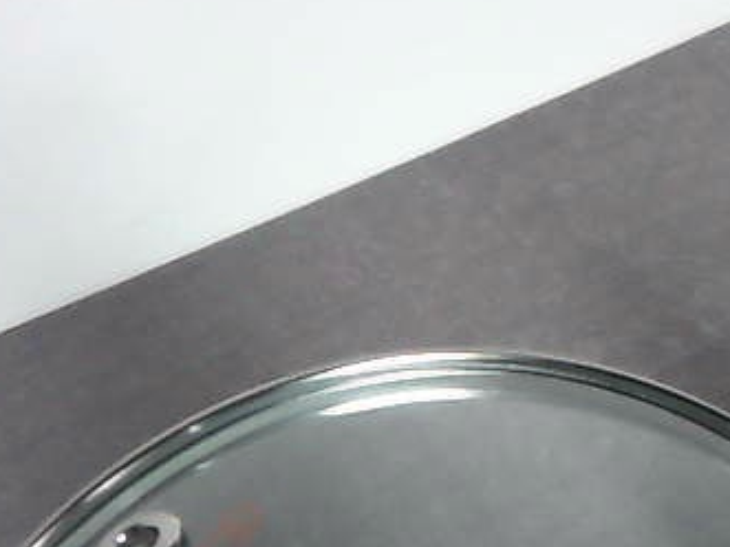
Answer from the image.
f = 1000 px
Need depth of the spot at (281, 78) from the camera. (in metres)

0.591 metres

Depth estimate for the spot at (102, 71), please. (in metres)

0.535 metres

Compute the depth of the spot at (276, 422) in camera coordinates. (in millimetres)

175 millimetres

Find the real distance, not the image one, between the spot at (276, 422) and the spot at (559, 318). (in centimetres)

42.2 centimetres

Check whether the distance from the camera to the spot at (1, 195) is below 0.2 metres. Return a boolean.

false

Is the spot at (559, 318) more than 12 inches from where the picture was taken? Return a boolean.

true

